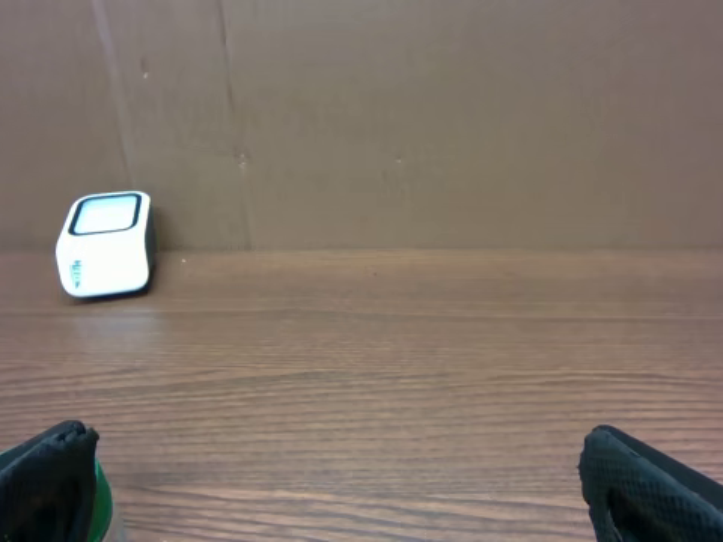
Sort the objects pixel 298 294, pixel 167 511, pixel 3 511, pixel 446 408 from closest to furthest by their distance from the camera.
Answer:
pixel 3 511 < pixel 167 511 < pixel 446 408 < pixel 298 294

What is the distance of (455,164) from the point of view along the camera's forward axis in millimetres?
576

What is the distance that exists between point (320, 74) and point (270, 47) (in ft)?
0.200

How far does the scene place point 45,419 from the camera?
0.359 m

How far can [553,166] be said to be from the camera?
1.872 feet

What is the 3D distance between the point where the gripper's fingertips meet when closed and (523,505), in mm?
239

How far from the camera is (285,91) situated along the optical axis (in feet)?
1.805

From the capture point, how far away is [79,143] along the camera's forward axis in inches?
23.32

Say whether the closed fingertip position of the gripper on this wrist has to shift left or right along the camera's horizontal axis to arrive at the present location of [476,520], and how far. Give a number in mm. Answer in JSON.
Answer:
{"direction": "right", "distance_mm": 68}

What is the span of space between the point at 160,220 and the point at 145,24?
0.761 ft

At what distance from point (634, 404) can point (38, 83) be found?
0.694 meters

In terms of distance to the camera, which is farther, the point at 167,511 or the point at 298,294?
the point at 298,294

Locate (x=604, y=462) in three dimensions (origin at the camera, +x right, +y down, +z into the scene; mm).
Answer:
(44, 35, 89)

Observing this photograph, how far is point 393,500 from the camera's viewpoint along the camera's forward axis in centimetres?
29.2

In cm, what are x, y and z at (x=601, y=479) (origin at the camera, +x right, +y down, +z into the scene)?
(4.4, 3.8, 9.0)

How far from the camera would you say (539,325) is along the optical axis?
0.460 m

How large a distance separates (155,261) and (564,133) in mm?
513

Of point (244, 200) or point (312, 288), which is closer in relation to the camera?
point (312, 288)

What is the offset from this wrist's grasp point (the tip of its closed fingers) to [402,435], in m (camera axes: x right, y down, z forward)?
(0.031, 0.079, 0.244)

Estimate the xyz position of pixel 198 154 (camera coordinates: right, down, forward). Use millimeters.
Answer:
(-199, -142, 589)

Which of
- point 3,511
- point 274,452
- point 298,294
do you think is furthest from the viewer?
point 298,294

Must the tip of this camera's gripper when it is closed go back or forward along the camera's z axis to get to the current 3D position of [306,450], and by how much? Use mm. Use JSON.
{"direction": "forward", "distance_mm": 233}

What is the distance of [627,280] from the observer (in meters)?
0.536

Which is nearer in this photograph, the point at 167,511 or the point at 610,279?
the point at 167,511

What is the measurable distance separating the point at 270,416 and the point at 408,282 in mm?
240

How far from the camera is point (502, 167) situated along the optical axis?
1.885 feet

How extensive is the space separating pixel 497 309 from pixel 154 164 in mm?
441
